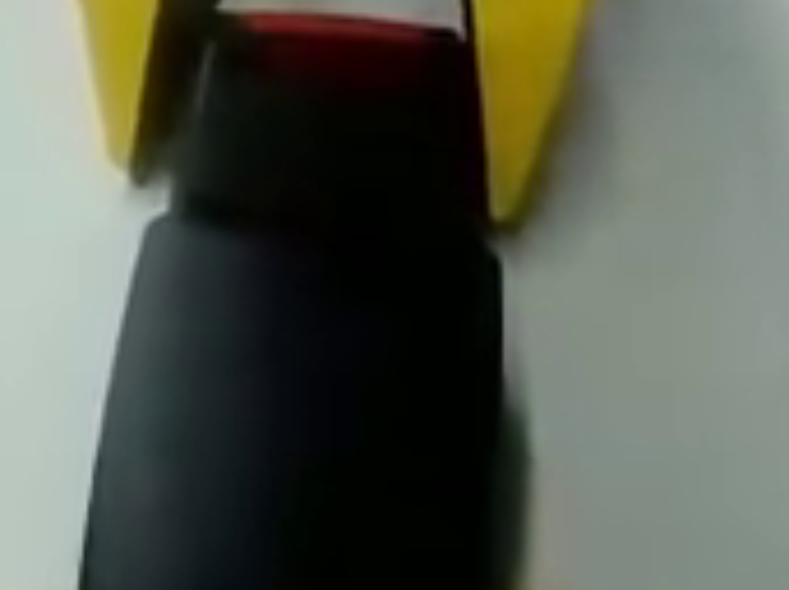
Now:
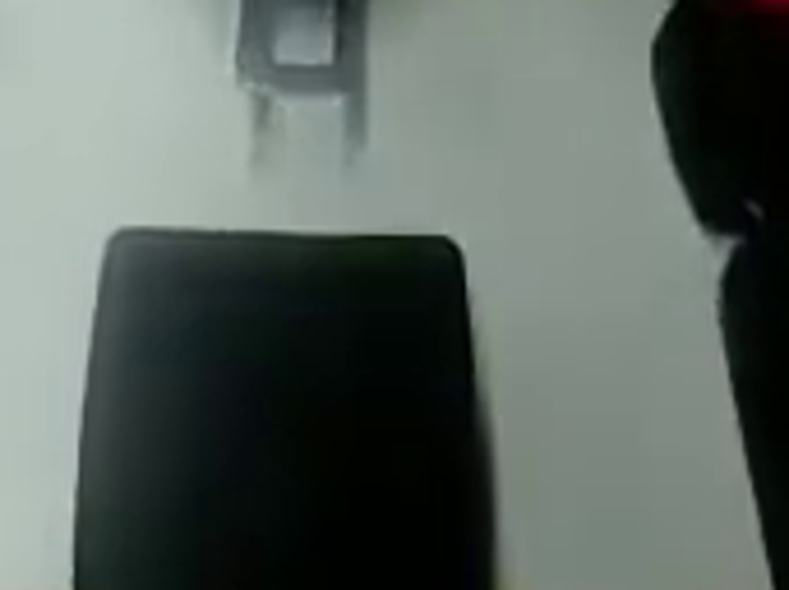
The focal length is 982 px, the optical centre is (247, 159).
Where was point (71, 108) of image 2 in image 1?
out of view
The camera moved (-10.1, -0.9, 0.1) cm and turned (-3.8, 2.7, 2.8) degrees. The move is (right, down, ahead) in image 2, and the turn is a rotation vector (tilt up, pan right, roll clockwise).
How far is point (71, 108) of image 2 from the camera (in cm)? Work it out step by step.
Same point in image 1: out of view, so can't triangulate
Depth ≈ 18.7 cm
